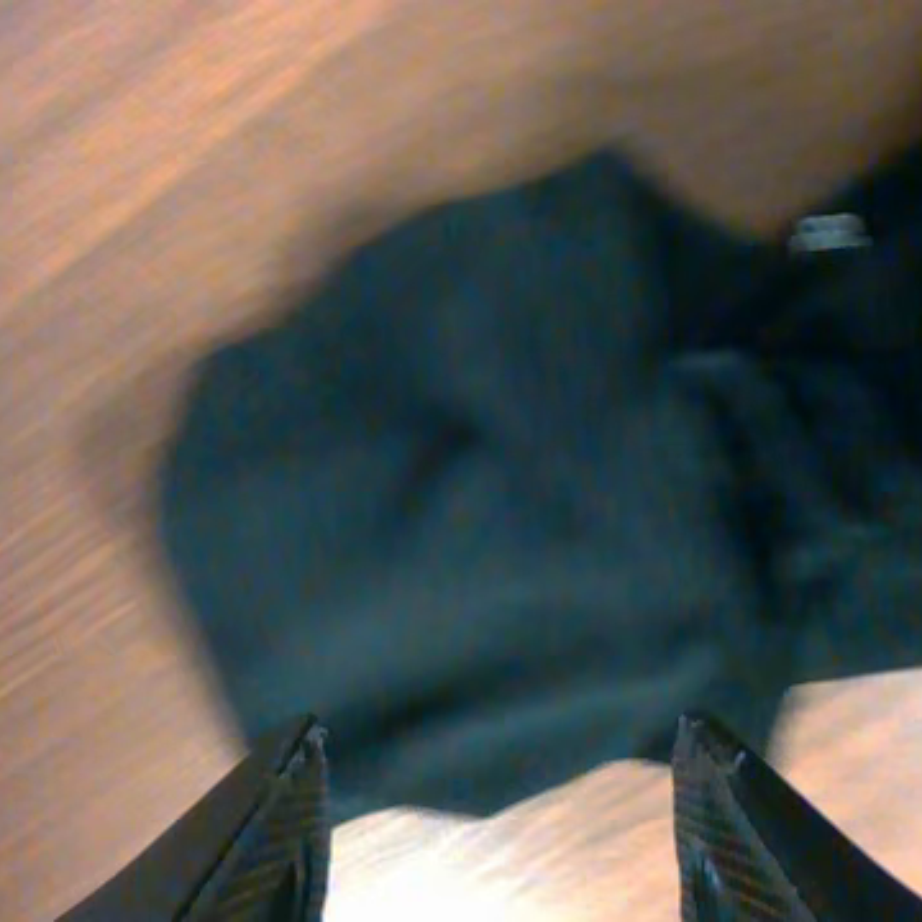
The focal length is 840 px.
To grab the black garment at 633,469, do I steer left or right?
Right.
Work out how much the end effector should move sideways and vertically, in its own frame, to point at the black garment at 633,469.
0.041 metres right; 0.047 metres down.
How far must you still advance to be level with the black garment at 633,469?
Approximately 0.168 metres.
